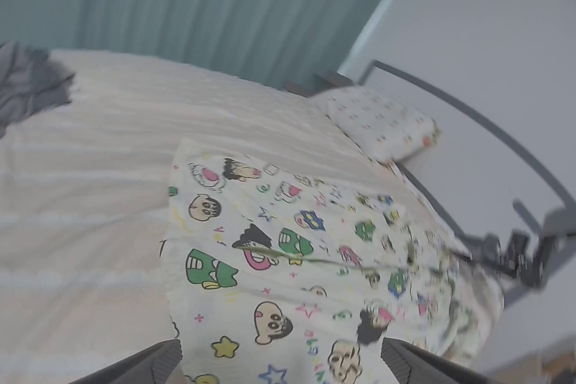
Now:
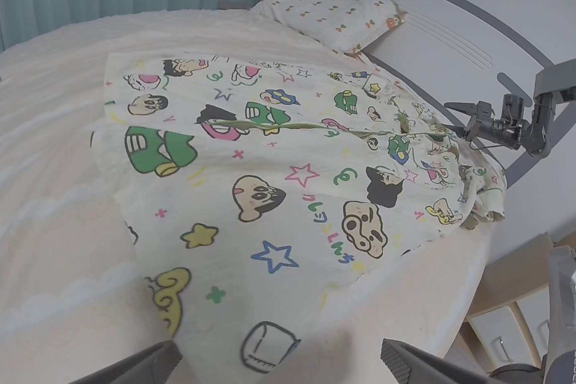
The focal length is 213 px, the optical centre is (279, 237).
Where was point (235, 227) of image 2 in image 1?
[251, 347]
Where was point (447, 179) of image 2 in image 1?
[435, 314]
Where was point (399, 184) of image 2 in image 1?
[384, 327]
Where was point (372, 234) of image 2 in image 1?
[349, 367]
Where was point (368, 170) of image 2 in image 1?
[362, 312]
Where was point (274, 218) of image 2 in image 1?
[280, 345]
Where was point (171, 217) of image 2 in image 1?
[206, 324]
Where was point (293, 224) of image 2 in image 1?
[293, 352]
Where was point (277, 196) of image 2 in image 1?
[286, 328]
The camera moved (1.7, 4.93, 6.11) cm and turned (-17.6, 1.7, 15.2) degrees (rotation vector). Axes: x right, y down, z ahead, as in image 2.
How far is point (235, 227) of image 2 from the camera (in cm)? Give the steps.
Same point in image 1: (251, 347)
Lens distortion: too large to triangulate
Depth by eye: about 13.3 cm
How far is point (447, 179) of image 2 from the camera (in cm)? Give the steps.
Same point in image 1: (435, 314)
Lens distortion: too large to triangulate
Depth by eye: about 26.3 cm
